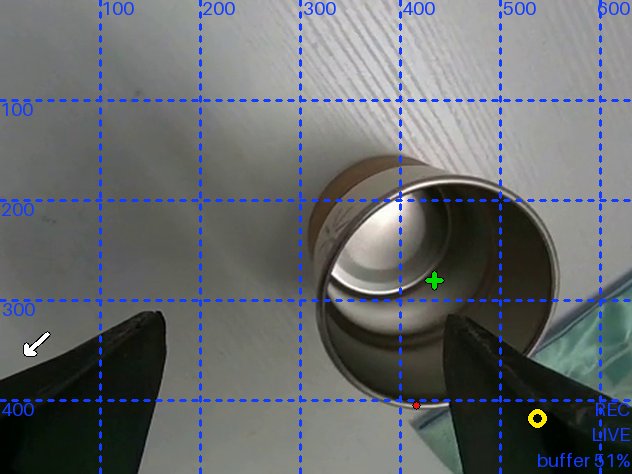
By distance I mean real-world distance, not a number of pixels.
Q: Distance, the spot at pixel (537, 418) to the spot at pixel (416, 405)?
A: ~10.4 centimetres
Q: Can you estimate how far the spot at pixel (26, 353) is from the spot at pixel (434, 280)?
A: ~18.4 centimetres
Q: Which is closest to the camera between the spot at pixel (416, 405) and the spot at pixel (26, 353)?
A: the spot at pixel (416, 405)
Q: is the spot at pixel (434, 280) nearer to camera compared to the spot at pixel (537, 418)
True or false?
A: false
